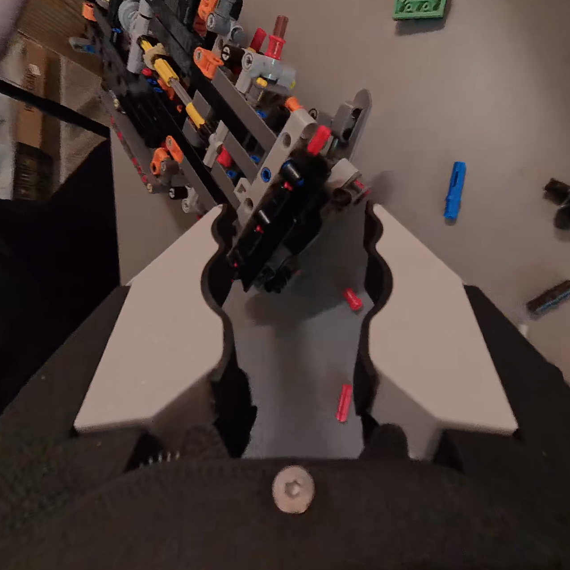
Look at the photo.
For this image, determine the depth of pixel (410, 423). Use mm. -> Its depth is about 69 mm.
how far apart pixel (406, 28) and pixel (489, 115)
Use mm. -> Straight line: 66 mm.
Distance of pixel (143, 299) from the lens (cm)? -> 8.9 cm, roughly.
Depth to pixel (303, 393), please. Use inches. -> That's 7.2 in.
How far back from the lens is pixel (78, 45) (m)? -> Somewhere near 0.258 m.
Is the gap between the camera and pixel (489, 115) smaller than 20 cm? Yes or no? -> Yes
